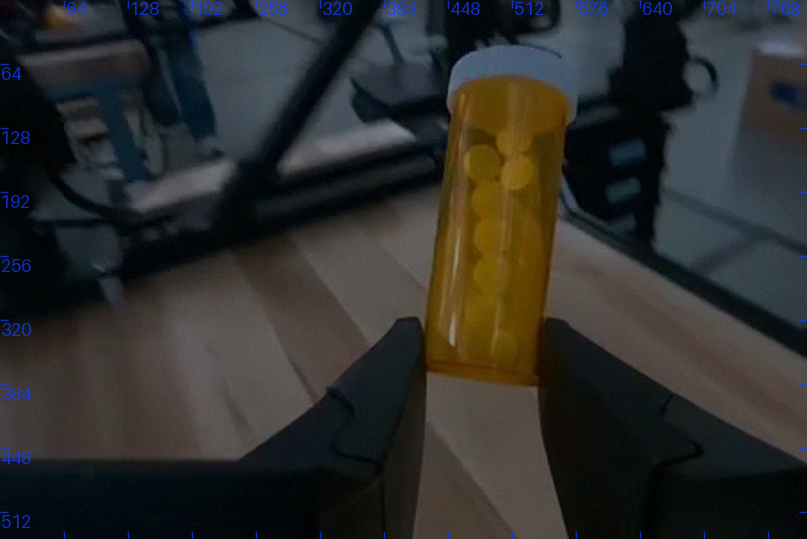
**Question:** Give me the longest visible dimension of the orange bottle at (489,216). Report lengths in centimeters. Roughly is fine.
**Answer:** Roughly 5 centimeters

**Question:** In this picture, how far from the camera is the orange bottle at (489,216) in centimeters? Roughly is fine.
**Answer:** Roughly 10 centimeters

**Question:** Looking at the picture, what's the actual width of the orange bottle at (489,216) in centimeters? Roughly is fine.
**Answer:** Roughly 2 centimeters

